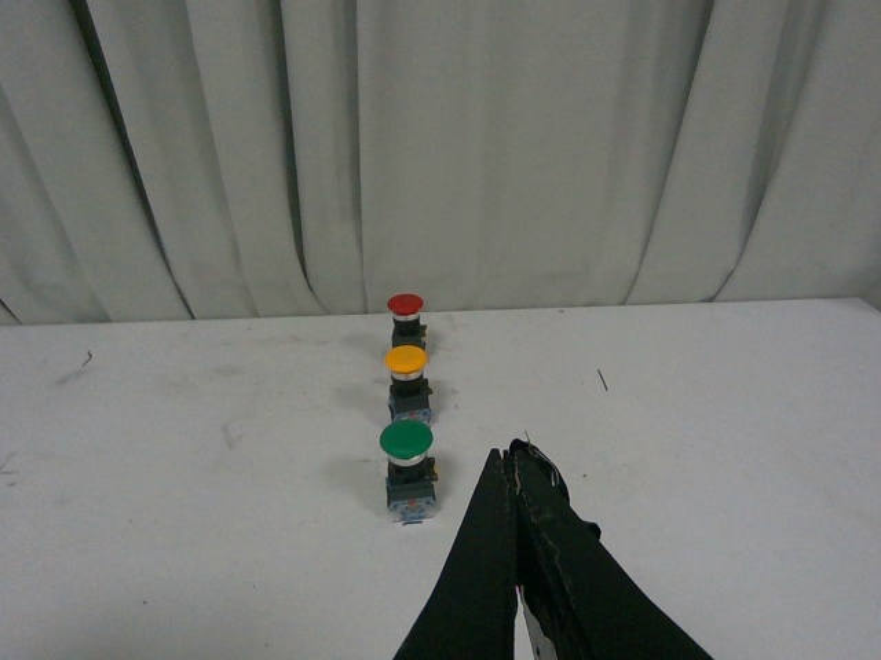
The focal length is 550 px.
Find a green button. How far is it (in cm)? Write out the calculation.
Pixel: (405, 439)
Opposite edges: (383, 448), (430, 429)
Apparent size = √((430 − 383)² + (448 − 429)²) = 51 px
Real size ≈ 3.6 cm
Distance = focal length × real size / apparent size = 550 × 3.6 / 51 = 38.8 cm
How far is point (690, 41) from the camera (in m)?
0.528
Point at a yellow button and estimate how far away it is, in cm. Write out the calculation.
Pixel: (405, 358)
Opposite edges: (386, 359), (426, 359)
Apparent size = 426 − 386 = 40 px
Real size ≈ 3.5 cm
Distance = focal length × real size / apparent size = 550 × 3.5 / 40 = 48.1 cm
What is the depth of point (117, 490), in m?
0.456
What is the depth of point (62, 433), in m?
0.520
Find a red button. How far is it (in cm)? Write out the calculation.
Pixel: (405, 303)
Opposite edges: (387, 304), (423, 304)
Apparent size = 423 − 387 = 36 px
Real size ≈ 3.7 cm
Distance = focal length × real size / apparent size = 550 × 3.7 / 36 = 56.5 cm
